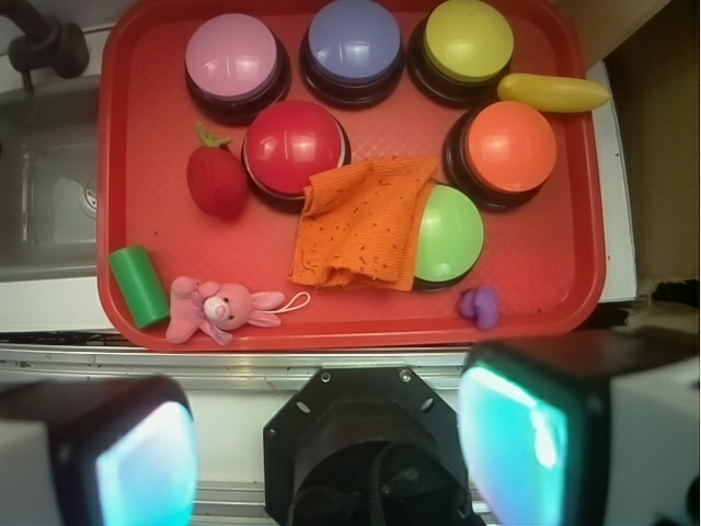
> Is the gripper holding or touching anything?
No, the gripper is open and isn't holding or touching anything.
> Camera-to-fuzzy red fruit located at column 216, row 181 range?
25 cm.
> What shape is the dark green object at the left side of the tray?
a cylinder
> Can you estimate how far pixel column 445, row 301 is from pixel column 385, row 243?
9 cm.
> Does the gap between the lens and pixel column 450, row 169 exceed 70 cm? True or false?
False.
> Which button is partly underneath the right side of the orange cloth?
the light green button
> Any idea how far the red button located at column 294, row 146 is from the fuzzy red fruit located at column 216, row 181?
6 cm.
